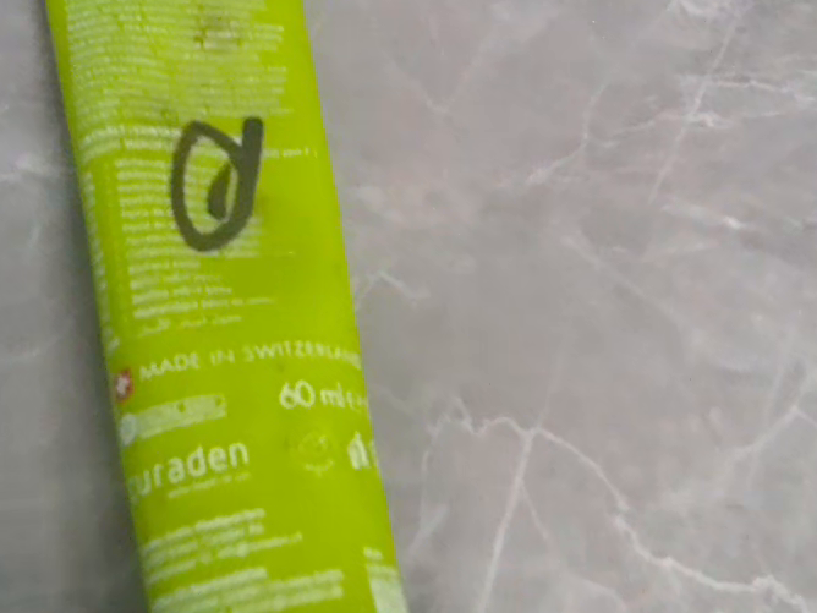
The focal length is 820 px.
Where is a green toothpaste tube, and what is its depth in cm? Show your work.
Location: (242, 352)
Edges: (129, 509), (378, 468)
Size in pixels = √((378 − 129)² + (509 − 468)²) = 252 px
Actual size ≈ 3.0 cm
Depth = focal length × actual size / size in pixels = 820 × 3.0 / 252 = 9.8 cm
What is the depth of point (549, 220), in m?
0.151
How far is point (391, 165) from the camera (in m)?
0.144
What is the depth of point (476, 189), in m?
0.148
